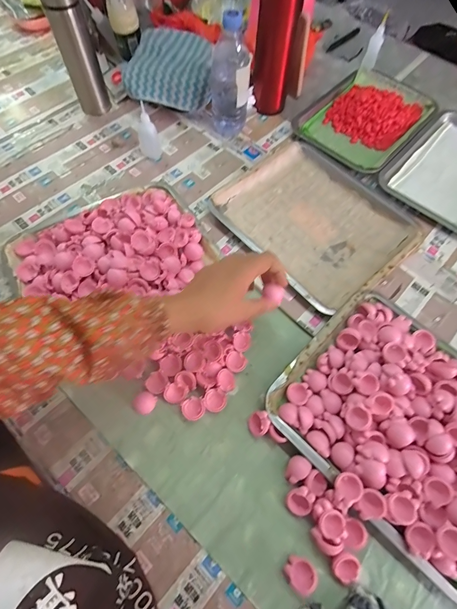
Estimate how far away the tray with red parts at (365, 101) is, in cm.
68.3
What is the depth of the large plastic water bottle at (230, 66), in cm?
59.4
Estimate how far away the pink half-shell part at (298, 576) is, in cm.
33.6
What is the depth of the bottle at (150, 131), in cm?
60.0
